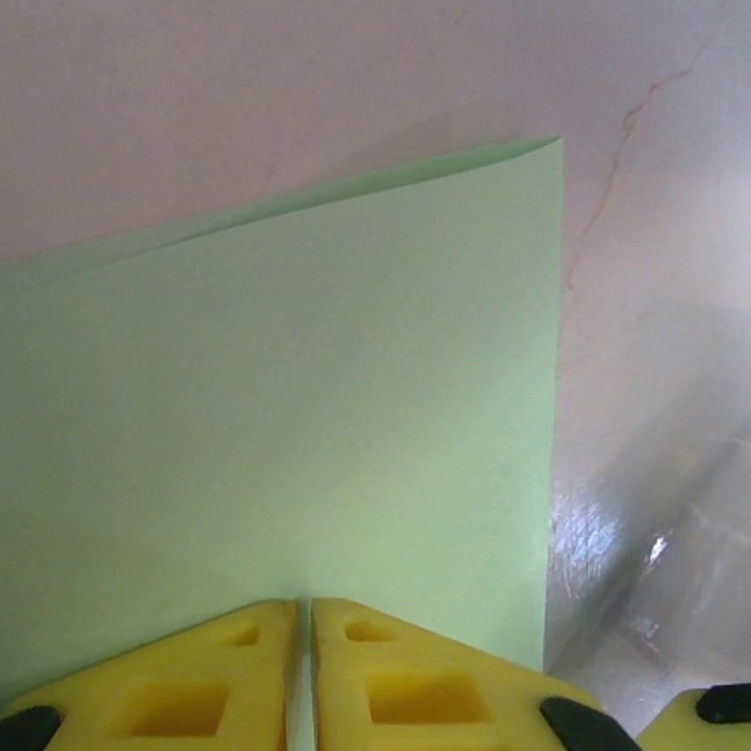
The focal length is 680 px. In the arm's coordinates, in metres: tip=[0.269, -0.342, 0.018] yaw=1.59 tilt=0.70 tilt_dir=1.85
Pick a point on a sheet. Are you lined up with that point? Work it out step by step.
Sheet: at (217, 434)
Going straight down, the gripper lands at: (292, 628)
Offset right in the picture ≈ -0.011 m
Offset up in the picture ≈ 0.032 m
Picture right, in the arm's axes = (cos(yaw), sin(yaw)) = (cos(1.59), sin(1.59)) = (-0.019, 1.000)
Picture up, in the arm's axes = (-sin(yaw), cos(yaw)) = (-1.000, -0.019)
Move = offset right × picture right + offset up × picture up = -0.011 × (-0.019, 1.000) + 0.032 × (-1.000, -0.019) = (-0.032, -0.012) m
Target = tip + move = (0.269, -0.342) + (-0.032, -0.012) = (0.237, -0.354) m
Distance to move = √((-0.032)² + (-0.012)²) = 0.034 m
Lined up (within 0.02 m)? 0.034 ≥ 0.02, so no
